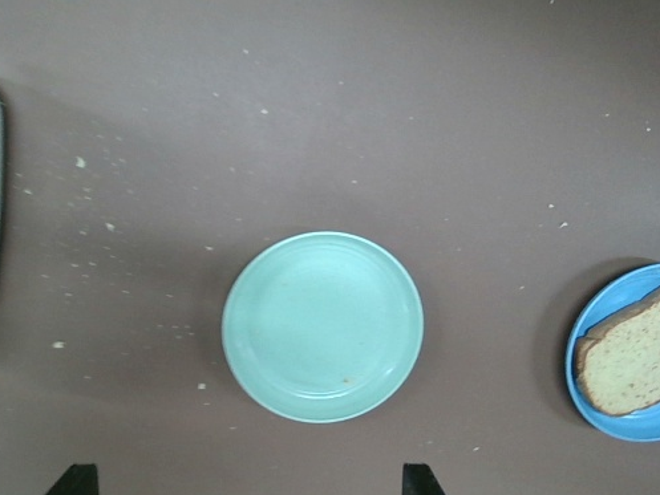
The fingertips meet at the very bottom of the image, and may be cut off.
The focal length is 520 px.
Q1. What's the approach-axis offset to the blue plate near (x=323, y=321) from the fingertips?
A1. 364 millimeters.

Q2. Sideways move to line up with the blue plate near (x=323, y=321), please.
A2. 49 millimeters to the right.

